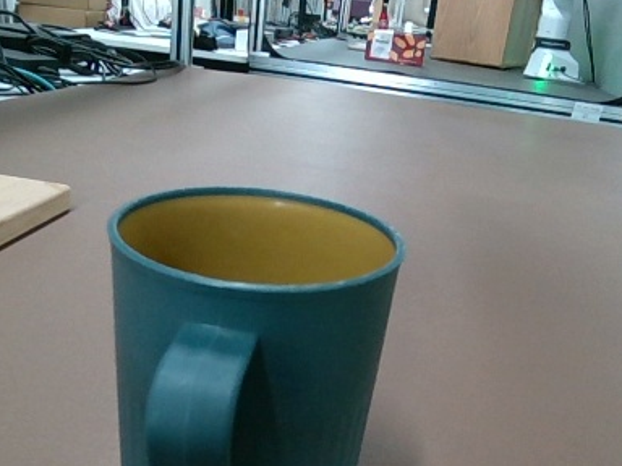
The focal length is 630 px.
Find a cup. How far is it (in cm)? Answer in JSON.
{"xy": [251, 293], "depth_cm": 14.1}
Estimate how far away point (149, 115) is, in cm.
84.4
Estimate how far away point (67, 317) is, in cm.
31.3
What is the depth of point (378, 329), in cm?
17.0
